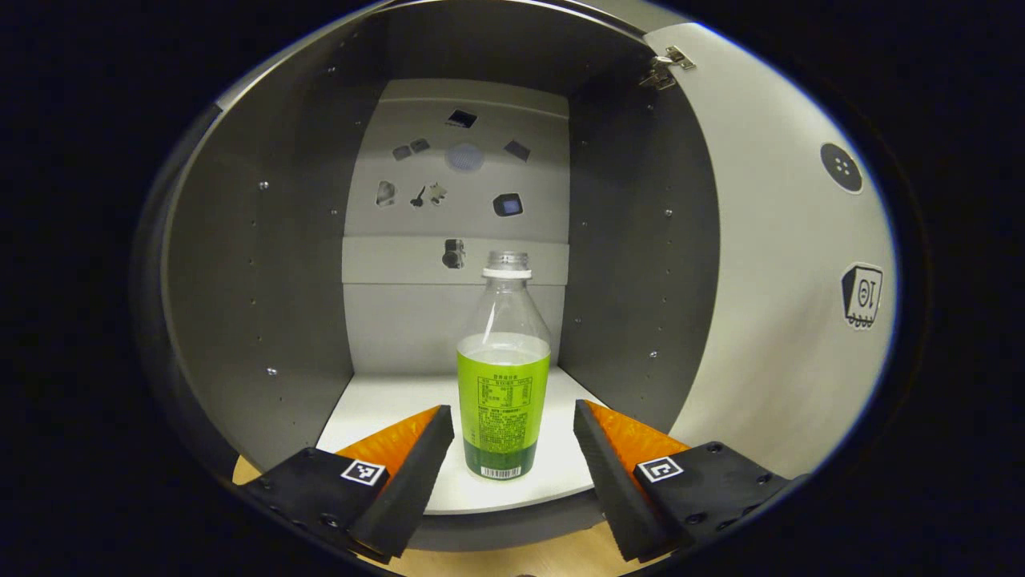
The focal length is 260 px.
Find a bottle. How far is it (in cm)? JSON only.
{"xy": [503, 349], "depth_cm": 14.1}
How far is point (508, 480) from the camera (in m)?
0.165
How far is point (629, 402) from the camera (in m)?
0.253
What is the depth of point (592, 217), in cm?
33.5
